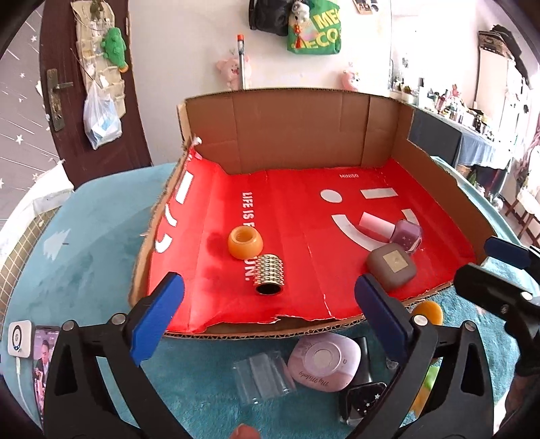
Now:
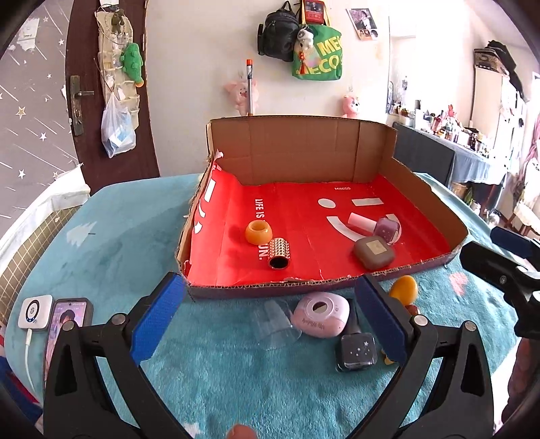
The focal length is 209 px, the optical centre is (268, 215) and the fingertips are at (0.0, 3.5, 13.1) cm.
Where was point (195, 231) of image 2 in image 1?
[160, 250]
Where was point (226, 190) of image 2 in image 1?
[206, 184]
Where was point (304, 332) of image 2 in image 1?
[301, 384]
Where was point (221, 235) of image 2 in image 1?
[197, 248]
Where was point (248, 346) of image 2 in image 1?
[233, 397]
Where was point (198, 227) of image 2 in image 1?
[166, 241]
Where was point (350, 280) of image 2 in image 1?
[364, 321]
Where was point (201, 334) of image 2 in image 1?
[177, 381]
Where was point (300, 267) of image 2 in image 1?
[298, 292]
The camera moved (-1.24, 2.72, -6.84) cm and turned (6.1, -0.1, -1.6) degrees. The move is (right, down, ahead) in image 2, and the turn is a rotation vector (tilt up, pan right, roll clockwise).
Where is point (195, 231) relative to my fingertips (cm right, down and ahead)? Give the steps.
Same point in image 1: (160, 250)
Lens distortion: large, but it has little effect on this depth
Without the rotation = (160, 250) rotated by (-6.1, 0.1, 1.6) degrees = (157, 270)
Parallax in y = 270 − 231 = 39 px
Pixels from centre = 270 − 215 = 55 px
Depth = (focal length × move down − pixels from centre × move ahead) / parallax = (209 × 2.72 − 55 × (-6.84)) / 39 = (568.48 − (-376.2)) / 39 = 944.68 / 39 = 24.2 cm
Right of the camera ≈ -8.8 cm
Down from the camera ≈ 1.9 cm
From the fingertips = (right, down, depth) − fingertips = (-8.8, 1.9, 24.2) − (0.0, 3.5, 13.1) = (-8.8, -1.6, 11.1) cm
Would closing now pinch that exact spot? no
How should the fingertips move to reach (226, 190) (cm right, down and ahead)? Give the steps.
Same point in image 1: (206, 184)
Lens distortion: too large to triangulate
Estimated depth ≈ 34.4 cm
Right of the camera = (x − centre x) × depth / focal length = (226 − 268) × 34.4 / 209 = -6.9 cm
Down from the camera = (y − centre y) × depth / focal length = (190 − 215) × 34.4 / 209 = -4.1 cm
From the fingertips = (right, down, depth) − fingertips = (-6.9, -4.1, 34.4) − (0.0, 3.5, 13.1) = (-6.9, -7.6, 21.3) cm
Would closing now pinch that exact spot? no
